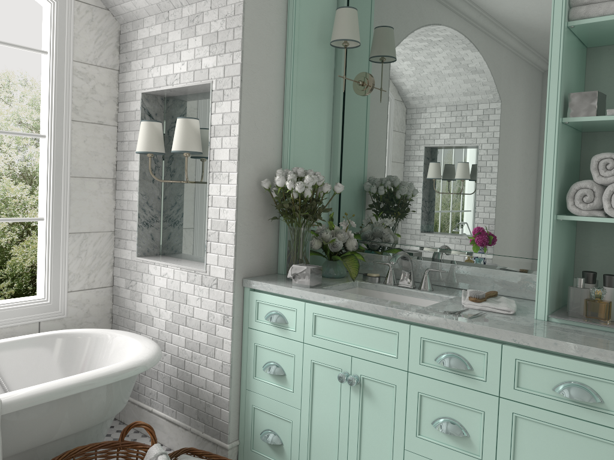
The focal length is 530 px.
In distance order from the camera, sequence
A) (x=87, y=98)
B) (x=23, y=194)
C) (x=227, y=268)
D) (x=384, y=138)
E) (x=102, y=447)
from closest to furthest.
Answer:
1. (x=102, y=447)
2. (x=227, y=268)
3. (x=384, y=138)
4. (x=87, y=98)
5. (x=23, y=194)

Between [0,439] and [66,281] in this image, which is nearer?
[0,439]

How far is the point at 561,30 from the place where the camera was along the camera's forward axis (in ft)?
7.29

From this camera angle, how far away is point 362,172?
11.0ft

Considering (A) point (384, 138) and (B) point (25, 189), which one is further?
(B) point (25, 189)

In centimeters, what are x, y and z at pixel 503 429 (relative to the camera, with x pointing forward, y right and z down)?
(210, 77, 88)

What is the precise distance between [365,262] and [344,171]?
1.98ft

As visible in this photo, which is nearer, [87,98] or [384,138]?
[384,138]

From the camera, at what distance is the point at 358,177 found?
3379mm

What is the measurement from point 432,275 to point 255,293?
3.33 ft

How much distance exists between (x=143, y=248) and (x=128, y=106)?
0.97 meters

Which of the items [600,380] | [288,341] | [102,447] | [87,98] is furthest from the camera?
[87,98]

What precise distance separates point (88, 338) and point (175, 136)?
1311 mm

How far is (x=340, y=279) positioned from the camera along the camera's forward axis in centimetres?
311

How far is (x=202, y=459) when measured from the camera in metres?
2.57

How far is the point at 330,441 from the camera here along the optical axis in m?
2.64

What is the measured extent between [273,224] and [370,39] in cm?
131

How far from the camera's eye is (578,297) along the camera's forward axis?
23.6ft

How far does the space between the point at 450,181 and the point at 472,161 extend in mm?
168

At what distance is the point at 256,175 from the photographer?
120 inches

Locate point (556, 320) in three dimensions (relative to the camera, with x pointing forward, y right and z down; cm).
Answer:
(225, 105, 48)

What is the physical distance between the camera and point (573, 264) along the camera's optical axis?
2.58m

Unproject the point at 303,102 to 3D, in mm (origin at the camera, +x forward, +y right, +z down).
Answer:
(3247, -24, -646)
